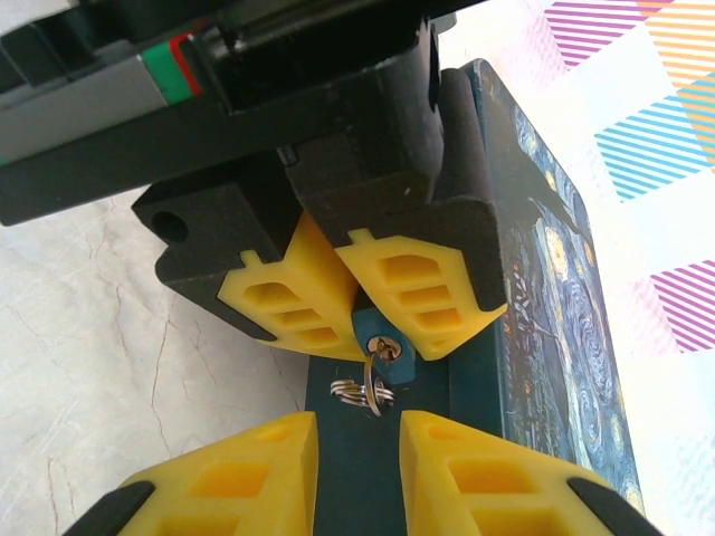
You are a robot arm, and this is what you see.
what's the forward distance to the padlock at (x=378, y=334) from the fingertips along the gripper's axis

Around 0.6 inches.

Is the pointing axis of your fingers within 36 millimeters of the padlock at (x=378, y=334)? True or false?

True.

